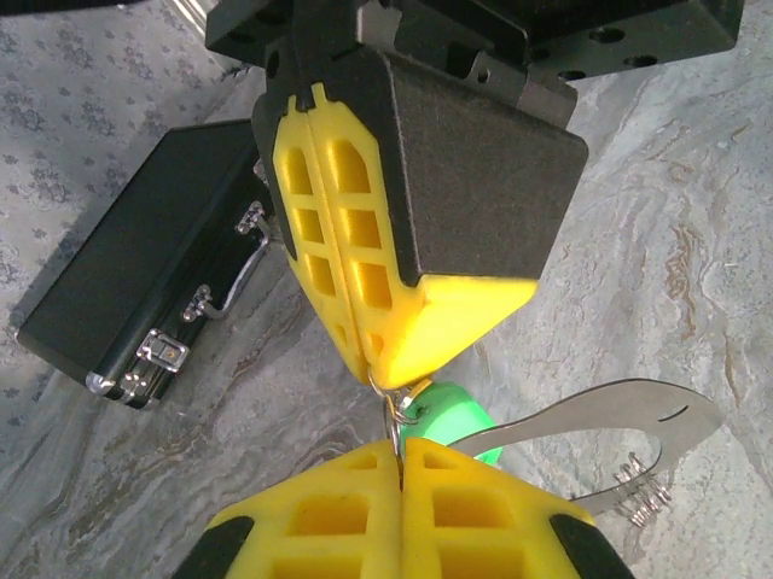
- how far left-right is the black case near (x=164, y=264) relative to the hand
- left by 8.0 inches
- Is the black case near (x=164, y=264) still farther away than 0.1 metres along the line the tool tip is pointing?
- yes
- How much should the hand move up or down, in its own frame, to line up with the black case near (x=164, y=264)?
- down by 3.4 inches
